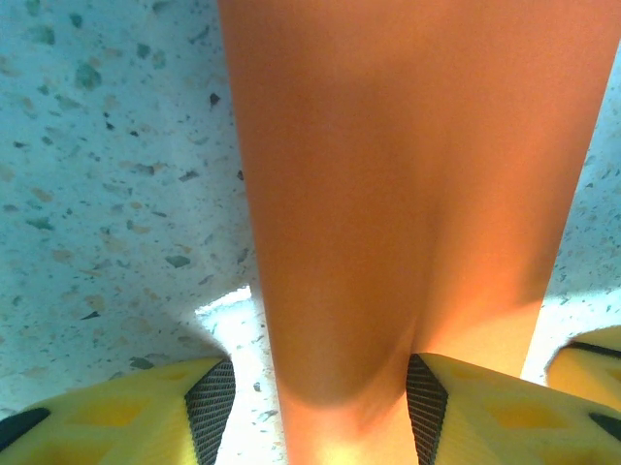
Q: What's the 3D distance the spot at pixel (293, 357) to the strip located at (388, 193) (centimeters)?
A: 4.5 cm.
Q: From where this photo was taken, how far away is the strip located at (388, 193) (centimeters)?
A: 7.8 cm.
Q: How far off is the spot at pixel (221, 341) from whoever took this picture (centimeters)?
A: 8.7 cm.
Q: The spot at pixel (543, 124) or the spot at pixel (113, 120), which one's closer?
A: The spot at pixel (113, 120).
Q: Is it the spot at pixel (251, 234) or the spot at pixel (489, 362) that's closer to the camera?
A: The spot at pixel (251, 234).
